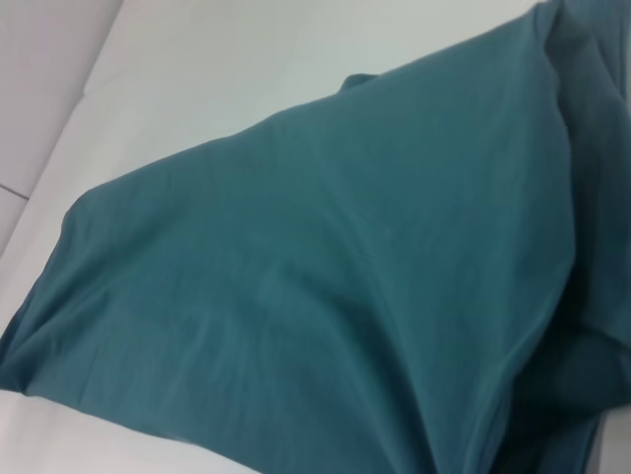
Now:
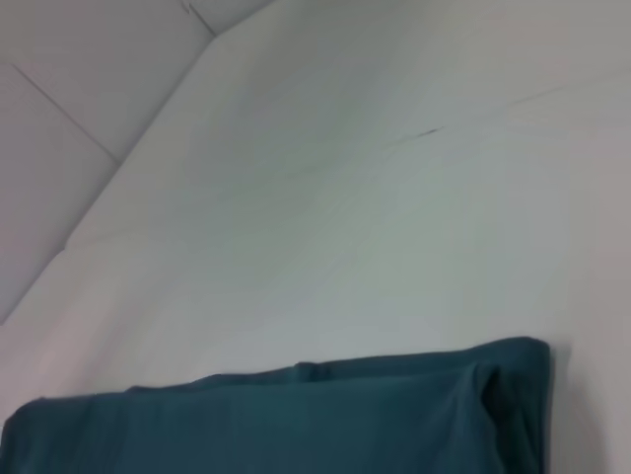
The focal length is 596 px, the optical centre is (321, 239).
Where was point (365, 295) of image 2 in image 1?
[397, 46]
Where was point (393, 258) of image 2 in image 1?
out of view
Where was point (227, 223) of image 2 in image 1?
[239, 23]
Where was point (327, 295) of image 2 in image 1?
[355, 59]
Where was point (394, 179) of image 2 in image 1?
out of view
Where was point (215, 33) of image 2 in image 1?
out of view
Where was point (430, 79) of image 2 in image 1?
out of view
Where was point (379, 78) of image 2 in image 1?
out of view
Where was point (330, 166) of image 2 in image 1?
out of view
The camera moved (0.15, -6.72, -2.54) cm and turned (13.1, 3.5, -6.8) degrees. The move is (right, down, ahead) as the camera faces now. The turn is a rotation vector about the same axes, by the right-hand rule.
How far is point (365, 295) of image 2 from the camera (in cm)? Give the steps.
Match in image 1: (397, 46)
Lens distortion: small
With the camera's turn undone = (397, 46) rotated by (-13.1, -3.5, 6.8) degrees = (371, 197)
Disparity in y = 197 - 295 = -98 px
Pixels from centre = 197 - 239 = -42 px
Depth = (focal length × move down - pixels from centre × move ahead) / disparity = (596 × (-6.72) - (-42) × (-2.54)) / (-98) = (-4005.12 - 106.68) / (-98) = -4111.8 / (-98) = 42.0 cm
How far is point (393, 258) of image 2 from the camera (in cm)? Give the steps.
Match in image 1: out of view, so can't triangulate
Depth by eye ≈ 43.3 cm
